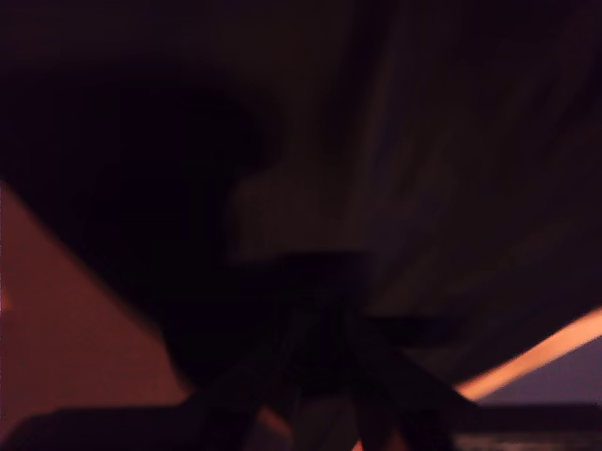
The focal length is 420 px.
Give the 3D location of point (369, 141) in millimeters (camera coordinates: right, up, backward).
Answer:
(17, 27, -125)

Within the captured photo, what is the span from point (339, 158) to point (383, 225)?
0.025m

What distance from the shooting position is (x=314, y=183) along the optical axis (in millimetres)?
129

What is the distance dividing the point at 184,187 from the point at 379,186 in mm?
59

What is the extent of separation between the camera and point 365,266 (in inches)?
5.39

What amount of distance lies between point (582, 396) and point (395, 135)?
0.172 m

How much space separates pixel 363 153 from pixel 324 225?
25 millimetres

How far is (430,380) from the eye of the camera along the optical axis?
8.8 cm

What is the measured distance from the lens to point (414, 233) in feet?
0.439

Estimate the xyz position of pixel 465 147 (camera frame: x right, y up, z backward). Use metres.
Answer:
(0.045, 0.026, -0.127)

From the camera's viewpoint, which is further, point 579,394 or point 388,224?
point 579,394

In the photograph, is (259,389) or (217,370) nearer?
(259,389)

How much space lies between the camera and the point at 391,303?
141mm

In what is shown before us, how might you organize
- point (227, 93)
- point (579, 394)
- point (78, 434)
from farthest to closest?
point (579, 394), point (227, 93), point (78, 434)

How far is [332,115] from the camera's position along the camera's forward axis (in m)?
0.123

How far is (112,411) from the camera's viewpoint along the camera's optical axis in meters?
0.058

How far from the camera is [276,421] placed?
0.313ft

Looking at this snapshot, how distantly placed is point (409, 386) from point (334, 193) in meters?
0.063

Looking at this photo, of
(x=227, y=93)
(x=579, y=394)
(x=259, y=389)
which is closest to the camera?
(x=259, y=389)

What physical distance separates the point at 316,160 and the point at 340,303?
0.048 meters

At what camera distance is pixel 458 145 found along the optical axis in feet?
0.415

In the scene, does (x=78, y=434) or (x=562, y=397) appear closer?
(x=78, y=434)

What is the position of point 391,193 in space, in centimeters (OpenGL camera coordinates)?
(2.4, 1.3, -13.0)
